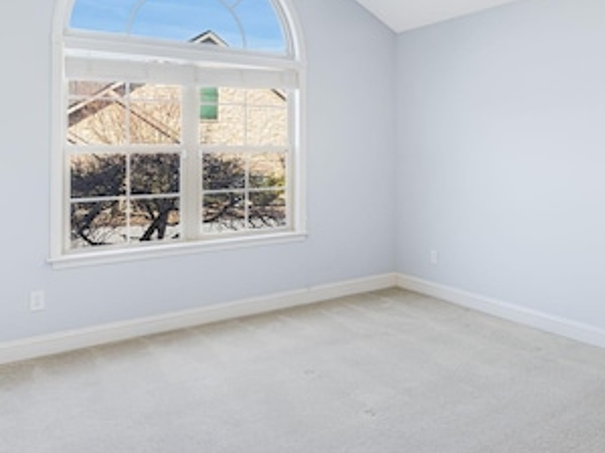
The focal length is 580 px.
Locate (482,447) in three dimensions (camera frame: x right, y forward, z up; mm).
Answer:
(806, 2536, -975)

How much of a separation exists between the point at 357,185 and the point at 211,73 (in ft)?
5.21

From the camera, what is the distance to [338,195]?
509 centimetres

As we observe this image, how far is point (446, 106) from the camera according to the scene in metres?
4.75

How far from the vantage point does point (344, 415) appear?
116 inches

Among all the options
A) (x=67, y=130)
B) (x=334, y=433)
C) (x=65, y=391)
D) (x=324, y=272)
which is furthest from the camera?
(x=324, y=272)

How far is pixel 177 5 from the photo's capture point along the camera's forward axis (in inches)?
171

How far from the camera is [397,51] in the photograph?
5.23 metres

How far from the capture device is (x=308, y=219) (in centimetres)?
495

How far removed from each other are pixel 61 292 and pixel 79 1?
195 centimetres

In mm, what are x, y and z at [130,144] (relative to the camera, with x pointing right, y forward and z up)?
(-1200, 4328, 602)

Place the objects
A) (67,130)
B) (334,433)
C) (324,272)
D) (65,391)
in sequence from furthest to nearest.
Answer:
(324,272)
(67,130)
(65,391)
(334,433)

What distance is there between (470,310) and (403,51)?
7.91 ft

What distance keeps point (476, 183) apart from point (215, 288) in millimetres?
2224

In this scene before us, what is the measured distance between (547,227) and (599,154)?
67 cm

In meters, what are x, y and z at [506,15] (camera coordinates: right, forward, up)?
(1.56, 4.10, 1.61)

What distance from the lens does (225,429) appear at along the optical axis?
2.90 meters

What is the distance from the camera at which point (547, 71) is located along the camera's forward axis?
151 inches

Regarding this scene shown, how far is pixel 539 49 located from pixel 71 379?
12.1 ft

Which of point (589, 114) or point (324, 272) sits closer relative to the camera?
point (589, 114)

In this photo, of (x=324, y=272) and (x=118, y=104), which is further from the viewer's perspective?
(x=324, y=272)

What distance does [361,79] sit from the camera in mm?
5075

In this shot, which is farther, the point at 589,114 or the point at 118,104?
the point at 118,104
